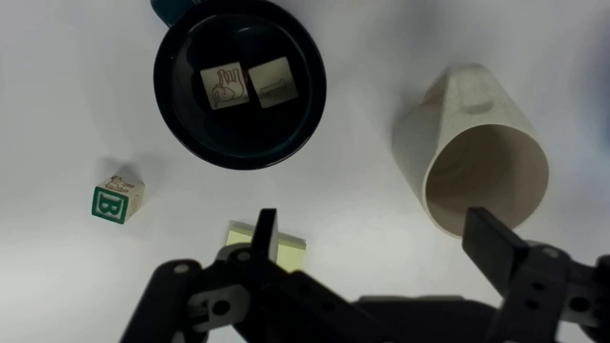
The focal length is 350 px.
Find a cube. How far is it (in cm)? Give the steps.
Location: (119, 192)
Edges: (94, 191), (140, 205)
Apparent span = √((140 - 94)² + (205 - 191)²) = 48 px
True span ≈ 4.1 cm
Distance from the camera = focal length × true span / apparent span = 350 × 4.1 / 48 = 29.9 cm
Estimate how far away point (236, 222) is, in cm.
35.0
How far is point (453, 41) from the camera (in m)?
0.282
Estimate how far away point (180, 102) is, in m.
0.225
